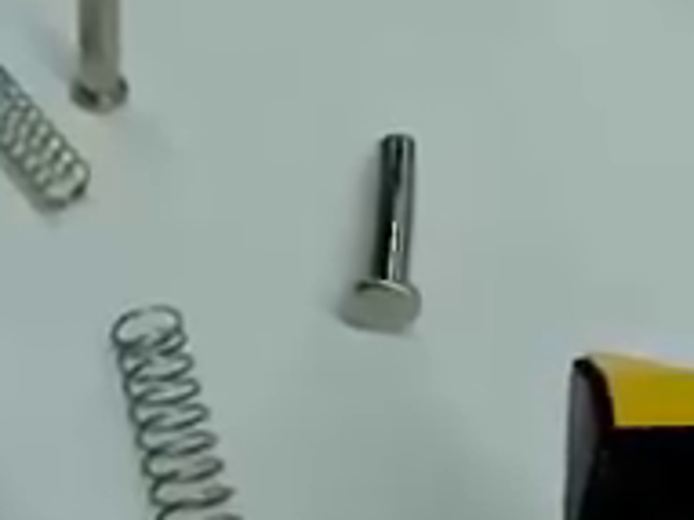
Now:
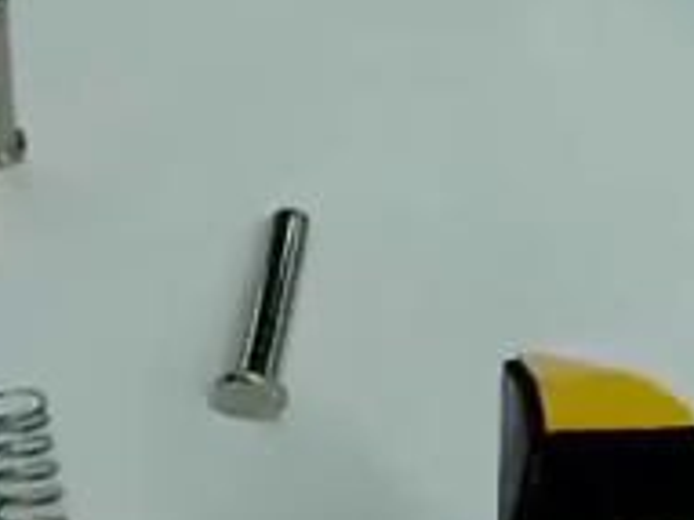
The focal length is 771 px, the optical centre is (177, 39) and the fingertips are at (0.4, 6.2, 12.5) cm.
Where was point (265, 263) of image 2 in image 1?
[380, 186]
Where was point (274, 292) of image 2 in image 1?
[394, 210]
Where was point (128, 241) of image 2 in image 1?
[241, 173]
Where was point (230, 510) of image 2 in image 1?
[360, 428]
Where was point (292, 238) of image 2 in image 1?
[405, 160]
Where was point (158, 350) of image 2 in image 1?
[281, 271]
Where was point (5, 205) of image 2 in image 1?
[114, 144]
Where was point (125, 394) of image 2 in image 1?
[256, 313]
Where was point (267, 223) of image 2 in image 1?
[376, 150]
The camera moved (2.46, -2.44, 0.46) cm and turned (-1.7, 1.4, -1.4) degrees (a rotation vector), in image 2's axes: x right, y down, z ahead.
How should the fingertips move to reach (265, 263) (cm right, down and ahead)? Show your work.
Match in image 1: (380, 186)
Lens distortion: small
With the camera's turn undone = (380, 186) rotated by (1.7, -1.4, 1.4) degrees = (356, 166)
Shift in y = 166 - 263 = -97 px
Pixels from centre = 166 - 39 = 127 px
Depth = (focal length * move down - pixels from centre * move ahead) / shift = (771 * (-2.44) - 127 * 0.46) / (-97) = (-1881.24 - 58.42) / (-97) = -1939.66 / (-97) = 20.0 cm
Right of the camera ≈ 2.4 cm
Down from the camera ≈ 6.0 cm
Offset = (right, down, depth) - fingertips = (2.4, 6.0, 20.0) - (0.4, 6.2, 12.5) = (2.0, -0.2, 7.5) cm
Between the fingers? no
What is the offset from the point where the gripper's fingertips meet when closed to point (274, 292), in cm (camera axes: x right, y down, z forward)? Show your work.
Match in image 1: (394, 210)
Lens distortion: small
With the camera's turn undone = (394, 210) rotated by (1.7, -1.4, 1.4) degrees = (369, 190)
Shift in y = 190 - 292 = -102 px
Pixels from centre = 190 - 39 = 151 px
Depth = (focal length * move down - pixels from centre * move ahead) / shift = (771 * (-2.44) - 151 * 0.46) / (-102) = (-1881.24 - 69.46) / (-102) = -1950.7 / (-102) = 19.1 cm
Right of the camera ≈ 2.5 cm
Down from the camera ≈ 6.6 cm
Offset = (right, down, depth) - fingertips = (2.5, 6.6, 19.1) - (0.4, 6.2, 12.5) = (2.1, 0.4, 6.6) cm
Between the fingers? no
